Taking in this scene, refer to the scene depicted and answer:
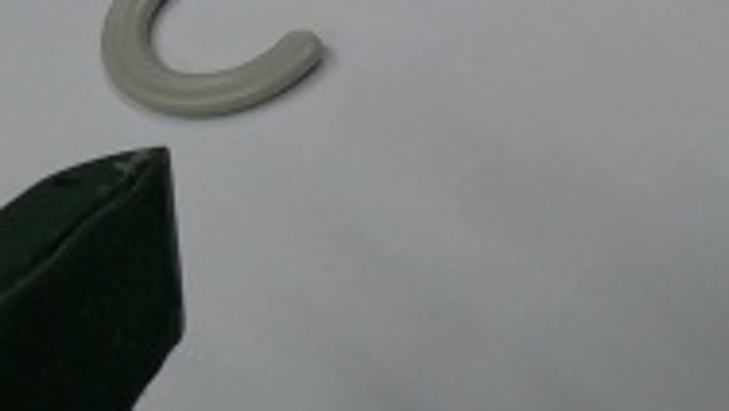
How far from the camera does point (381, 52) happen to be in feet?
0.698

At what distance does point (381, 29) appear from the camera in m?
0.217

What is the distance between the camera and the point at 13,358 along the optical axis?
67 millimetres

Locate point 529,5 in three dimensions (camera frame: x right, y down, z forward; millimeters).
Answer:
(43, -52, 212)

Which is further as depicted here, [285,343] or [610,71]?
[610,71]

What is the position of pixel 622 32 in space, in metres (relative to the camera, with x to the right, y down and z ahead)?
(0.065, -0.043, 0.201)

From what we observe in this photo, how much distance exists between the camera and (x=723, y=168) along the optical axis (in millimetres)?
176

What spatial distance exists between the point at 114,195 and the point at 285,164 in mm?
120

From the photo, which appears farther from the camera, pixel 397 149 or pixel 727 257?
pixel 397 149

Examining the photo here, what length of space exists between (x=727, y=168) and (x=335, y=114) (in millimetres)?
92

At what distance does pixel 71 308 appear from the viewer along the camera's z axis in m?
0.073

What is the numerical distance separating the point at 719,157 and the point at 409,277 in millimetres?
73

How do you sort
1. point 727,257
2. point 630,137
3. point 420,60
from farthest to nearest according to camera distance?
point 420,60 > point 630,137 > point 727,257

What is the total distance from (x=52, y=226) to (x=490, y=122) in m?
0.133

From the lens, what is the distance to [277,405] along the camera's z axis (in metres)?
0.169

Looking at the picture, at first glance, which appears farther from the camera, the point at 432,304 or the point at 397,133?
the point at 397,133

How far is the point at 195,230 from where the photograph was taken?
194 mm

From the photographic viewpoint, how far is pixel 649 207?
174 millimetres

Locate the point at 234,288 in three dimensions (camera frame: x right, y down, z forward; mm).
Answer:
(-26, 17, 184)

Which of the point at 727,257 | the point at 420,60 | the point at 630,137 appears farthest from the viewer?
the point at 420,60

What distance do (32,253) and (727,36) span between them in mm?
175

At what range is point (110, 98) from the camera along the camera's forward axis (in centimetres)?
22.1

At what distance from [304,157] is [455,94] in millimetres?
38
